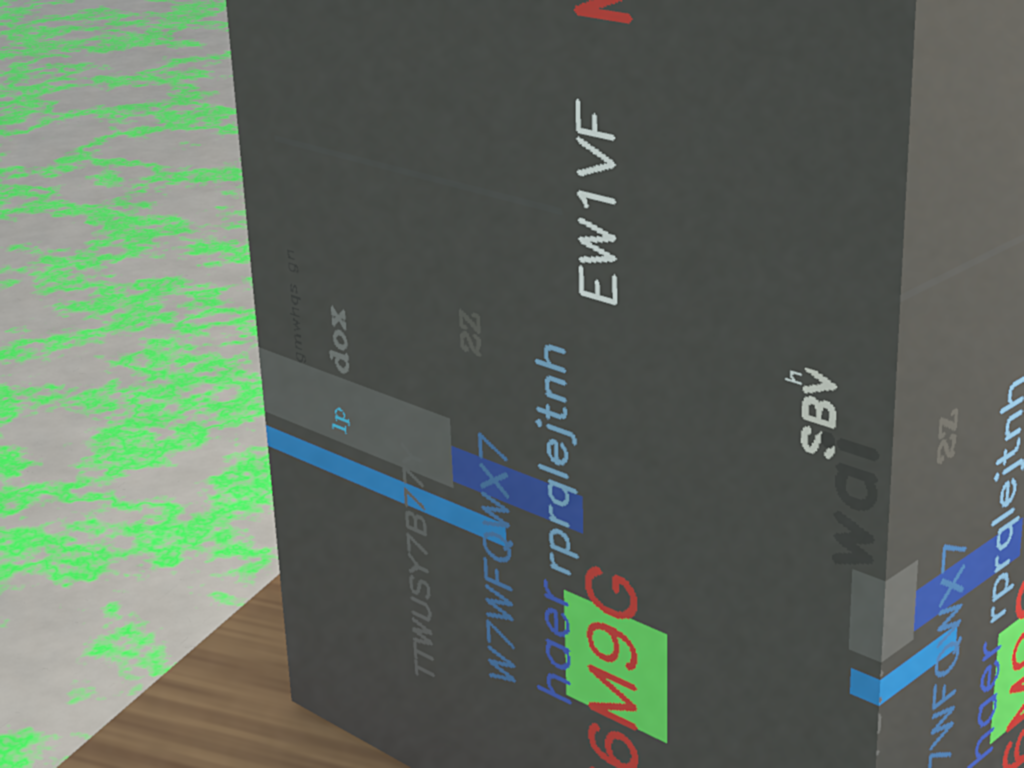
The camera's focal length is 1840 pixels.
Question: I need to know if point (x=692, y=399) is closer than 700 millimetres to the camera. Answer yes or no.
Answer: Yes.

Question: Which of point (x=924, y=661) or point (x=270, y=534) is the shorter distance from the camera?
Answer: Point (x=924, y=661).

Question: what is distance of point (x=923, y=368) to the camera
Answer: Approx. 302 millimetres.

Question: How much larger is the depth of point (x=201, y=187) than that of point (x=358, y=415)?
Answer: Approx. 2588 millimetres.

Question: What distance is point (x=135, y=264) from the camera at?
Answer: Approx. 2647 millimetres.

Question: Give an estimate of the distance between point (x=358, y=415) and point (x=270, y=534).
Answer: Approx. 1486 millimetres.

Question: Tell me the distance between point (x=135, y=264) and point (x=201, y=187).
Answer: Approx. 373 millimetres.

